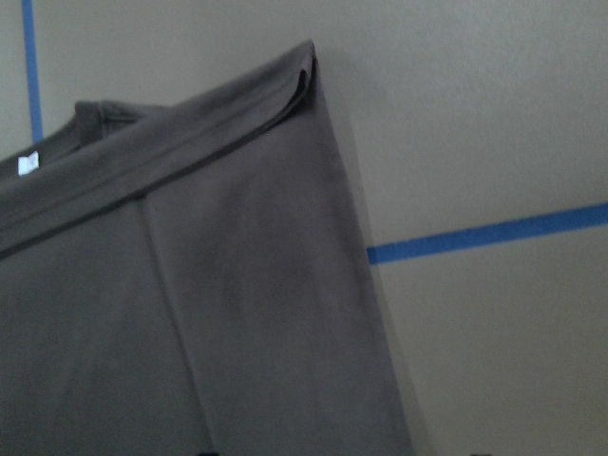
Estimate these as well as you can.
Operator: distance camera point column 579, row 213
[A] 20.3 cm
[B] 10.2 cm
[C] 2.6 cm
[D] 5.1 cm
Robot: [A]
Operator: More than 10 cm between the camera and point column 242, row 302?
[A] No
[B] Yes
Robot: [B]
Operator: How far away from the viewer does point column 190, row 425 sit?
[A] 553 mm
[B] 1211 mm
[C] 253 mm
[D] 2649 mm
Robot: [C]
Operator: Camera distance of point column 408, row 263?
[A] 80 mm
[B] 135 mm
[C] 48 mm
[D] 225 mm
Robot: [D]
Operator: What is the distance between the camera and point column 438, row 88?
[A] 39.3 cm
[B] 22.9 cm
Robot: [B]
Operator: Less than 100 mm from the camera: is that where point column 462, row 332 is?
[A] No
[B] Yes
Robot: [A]
